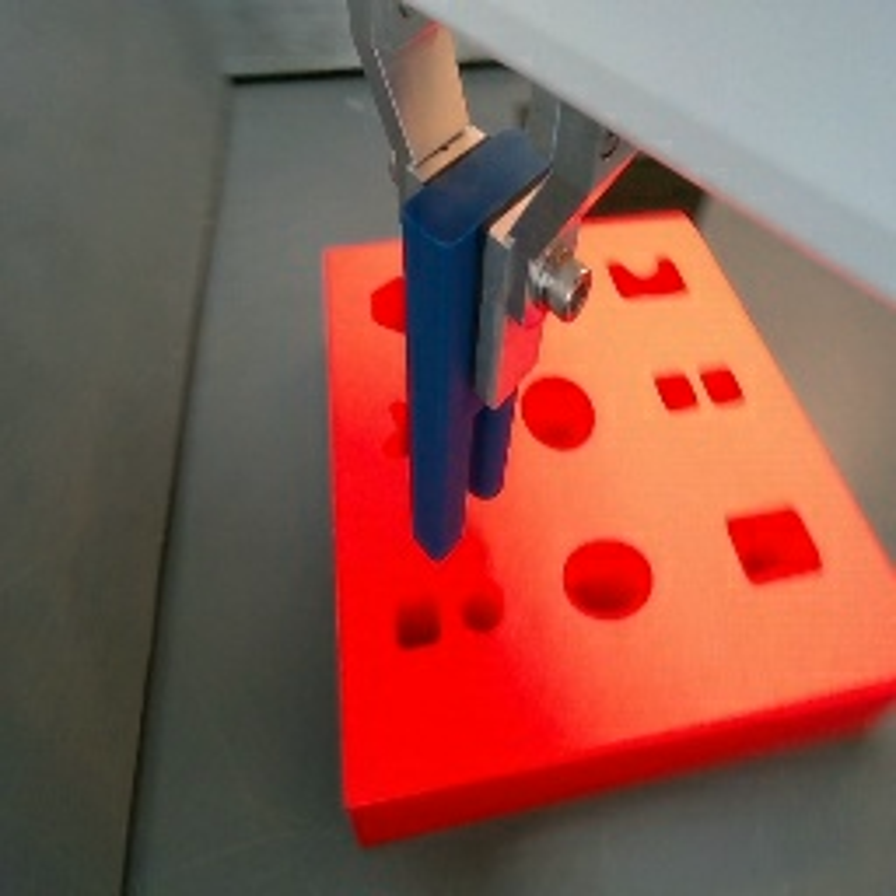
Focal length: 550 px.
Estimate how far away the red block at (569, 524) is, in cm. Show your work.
Physical size ≈ 22.6 cm
Opposite edges: (338, 547), (850, 497)
Size in the image = sqrt((850 - 338)^2 + (547 - 497)^2) = 514 px
Distance = focal length * physical size / size in the image = 550 * 22.6 / 514 = 24.2 cm
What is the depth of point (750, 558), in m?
0.253
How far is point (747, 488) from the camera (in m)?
0.244
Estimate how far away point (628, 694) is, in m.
0.199
